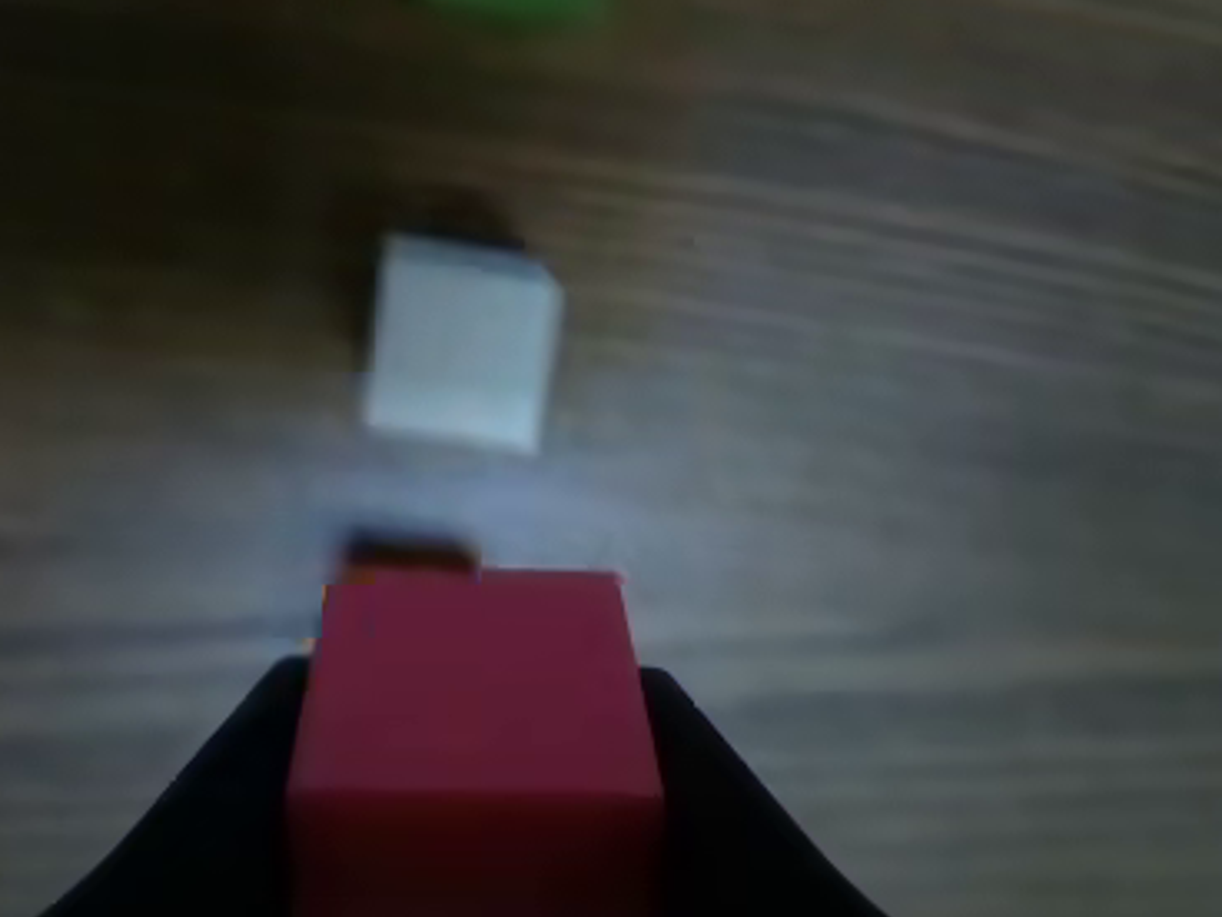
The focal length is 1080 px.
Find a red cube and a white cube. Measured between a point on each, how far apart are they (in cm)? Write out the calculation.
Red cube: at (476, 802), depth ≈ 7.1 cm
White cube: at (469, 300), depth ≈ 15.9 cm
Gap across the image ≈ 3.6 cm
Depth gap = 15.9 - 7.1 = 8.8 cm
Total distance = √(gap across the image² + depth gap²) = √(3.6² + 8.8²) = 9.5 cm
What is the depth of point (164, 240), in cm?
17.8
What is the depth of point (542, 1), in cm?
14.8
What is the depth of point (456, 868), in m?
0.07
